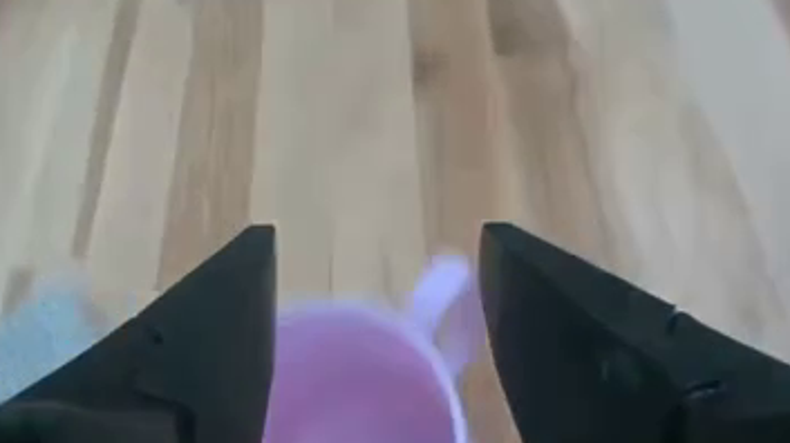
How far are you from the pink mug @ (361, 412)? Measure from the fingertips. 18.4 cm
